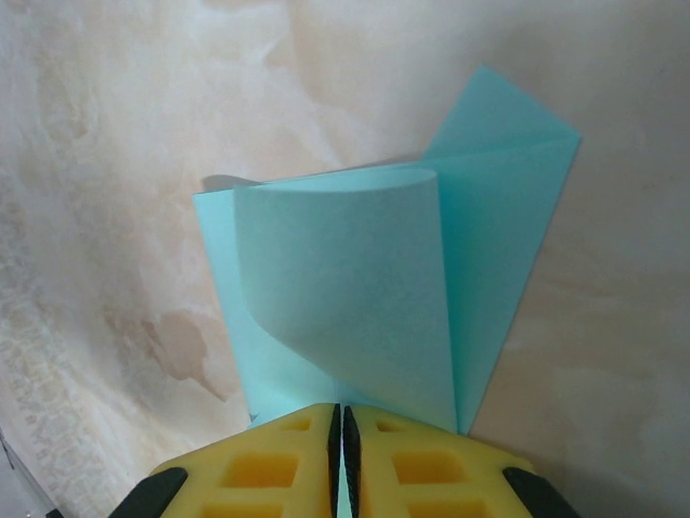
depth at the spot at 451,271: 0.067 m
viewer distance to the spot at 92,461: 0.264 m
depth at the spot at 102,70: 0.117 m
